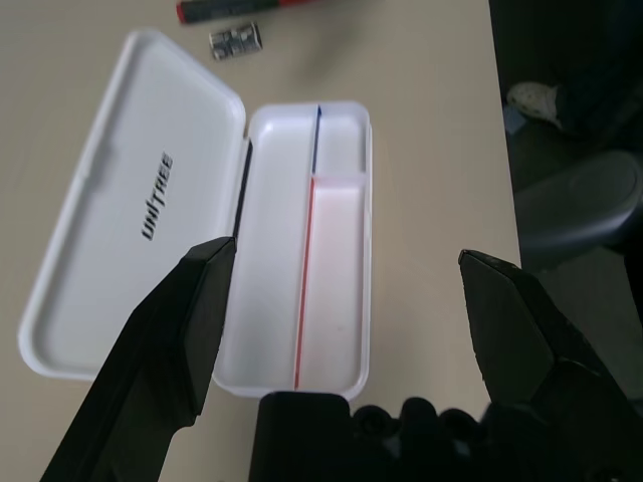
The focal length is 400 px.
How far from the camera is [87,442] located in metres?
0.06

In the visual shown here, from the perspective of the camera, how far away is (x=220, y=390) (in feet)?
0.72

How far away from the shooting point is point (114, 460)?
61 mm

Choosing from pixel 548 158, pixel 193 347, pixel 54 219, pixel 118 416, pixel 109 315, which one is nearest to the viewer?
pixel 118 416

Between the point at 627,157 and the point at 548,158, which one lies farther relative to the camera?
the point at 548,158

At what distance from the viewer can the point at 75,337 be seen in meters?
0.17

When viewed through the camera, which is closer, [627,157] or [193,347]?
[193,347]

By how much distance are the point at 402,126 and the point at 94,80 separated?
26.9 centimetres

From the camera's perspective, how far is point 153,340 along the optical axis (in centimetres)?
7.6

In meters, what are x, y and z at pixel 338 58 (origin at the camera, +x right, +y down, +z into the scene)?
(0.014, -0.150, 0.320)

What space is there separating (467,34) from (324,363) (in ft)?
0.90

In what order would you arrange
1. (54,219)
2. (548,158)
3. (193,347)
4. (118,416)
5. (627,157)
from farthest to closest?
(548,158) → (627,157) → (54,219) → (193,347) → (118,416)

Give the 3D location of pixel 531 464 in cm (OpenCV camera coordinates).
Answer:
(3.0, 3.1, 5.6)

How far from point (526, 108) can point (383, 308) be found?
123.6 centimetres

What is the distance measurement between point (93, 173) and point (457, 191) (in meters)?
0.21

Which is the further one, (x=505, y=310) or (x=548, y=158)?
(x=548, y=158)

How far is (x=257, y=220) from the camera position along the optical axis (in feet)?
0.86

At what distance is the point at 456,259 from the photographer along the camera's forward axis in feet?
0.78

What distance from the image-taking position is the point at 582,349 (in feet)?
0.25

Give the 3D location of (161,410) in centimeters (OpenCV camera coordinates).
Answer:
(-3.2, 3.3, 7.9)

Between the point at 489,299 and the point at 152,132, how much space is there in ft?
0.67

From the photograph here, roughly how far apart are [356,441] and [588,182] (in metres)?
0.43

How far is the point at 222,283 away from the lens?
0.355 ft
